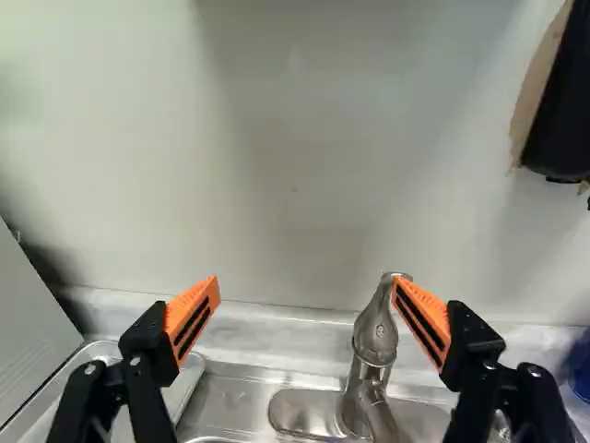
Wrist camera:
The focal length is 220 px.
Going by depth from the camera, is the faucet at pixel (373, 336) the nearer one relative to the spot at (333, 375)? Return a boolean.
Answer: True
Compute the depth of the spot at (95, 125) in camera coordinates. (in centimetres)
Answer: 26.9 centimetres.
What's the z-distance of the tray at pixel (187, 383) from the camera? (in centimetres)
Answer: 35.2 centimetres.
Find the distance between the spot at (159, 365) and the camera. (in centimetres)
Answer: 11.1 centimetres.
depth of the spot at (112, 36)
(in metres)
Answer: 0.221 metres.
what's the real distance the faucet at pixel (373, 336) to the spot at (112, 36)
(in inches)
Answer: 16.4 inches.
